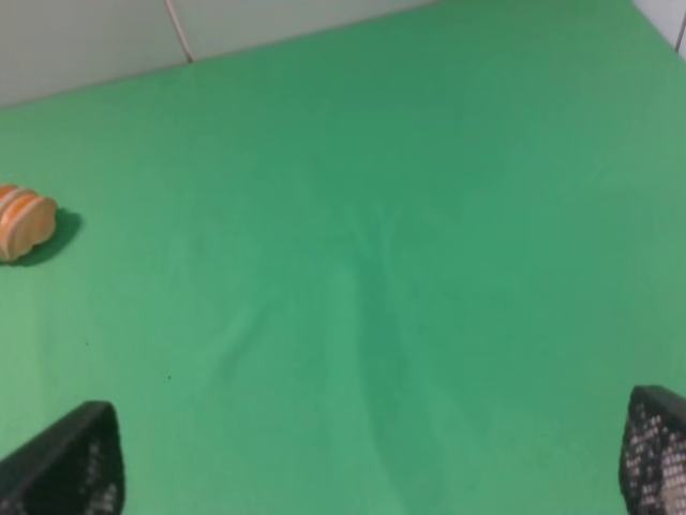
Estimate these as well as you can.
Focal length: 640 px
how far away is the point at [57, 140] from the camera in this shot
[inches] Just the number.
23.8
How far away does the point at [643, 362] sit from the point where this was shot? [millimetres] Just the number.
373
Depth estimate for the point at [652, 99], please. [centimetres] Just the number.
51.2
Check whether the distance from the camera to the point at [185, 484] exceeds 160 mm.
Yes.
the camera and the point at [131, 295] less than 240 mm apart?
No.
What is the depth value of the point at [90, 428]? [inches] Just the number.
4.0
